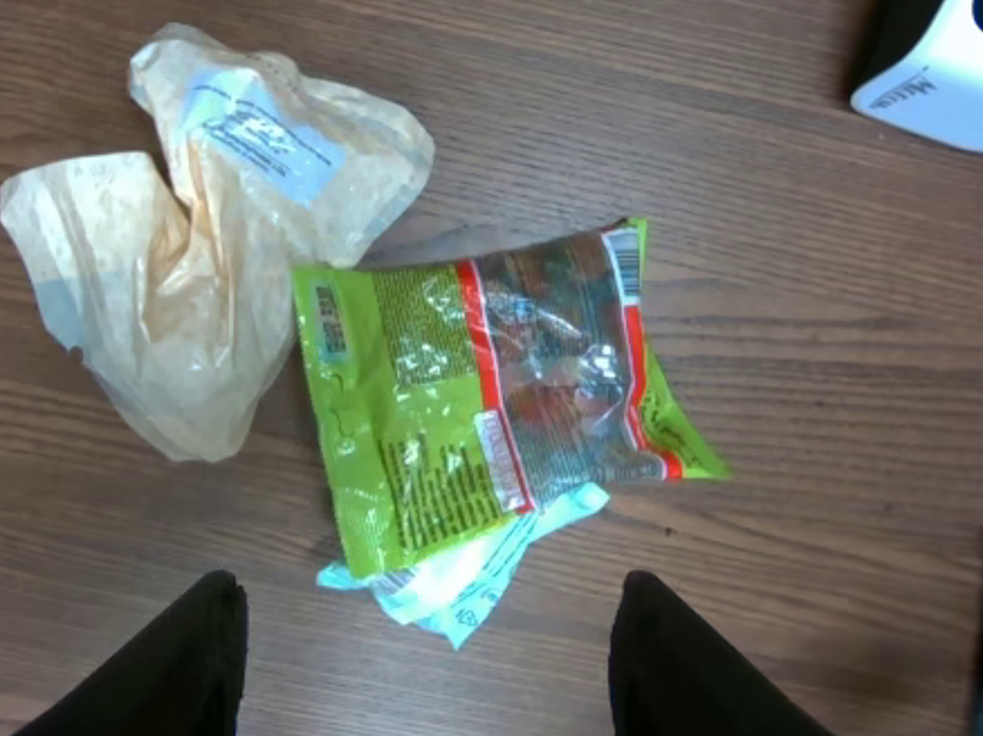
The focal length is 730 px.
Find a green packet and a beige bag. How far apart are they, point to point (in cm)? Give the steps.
Green packet: pixel (494, 405), depth: about 33.8 cm
Beige bag: pixel (299, 158), depth: about 31.1 cm
Difference across the image: about 13.7 cm
Depth difference = 33.8 - 31.1 = 2.7 cm
Straight-line distance = sqrt(difference across the image^2 + depth difference^2) = sqrt(13.7^2 + 2.7^2) = 14.0 cm
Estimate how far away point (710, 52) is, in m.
0.366
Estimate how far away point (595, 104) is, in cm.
36.6
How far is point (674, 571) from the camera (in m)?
0.388
